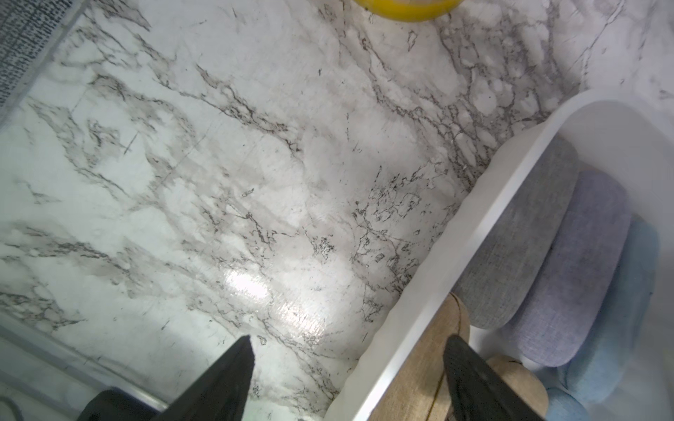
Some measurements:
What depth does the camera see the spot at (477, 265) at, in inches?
7.1
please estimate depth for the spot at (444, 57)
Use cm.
20.7
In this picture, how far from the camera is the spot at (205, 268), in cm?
19.7
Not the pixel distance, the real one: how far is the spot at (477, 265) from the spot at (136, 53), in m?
0.305
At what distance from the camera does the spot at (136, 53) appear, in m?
0.182
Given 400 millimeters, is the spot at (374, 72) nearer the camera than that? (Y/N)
Y.
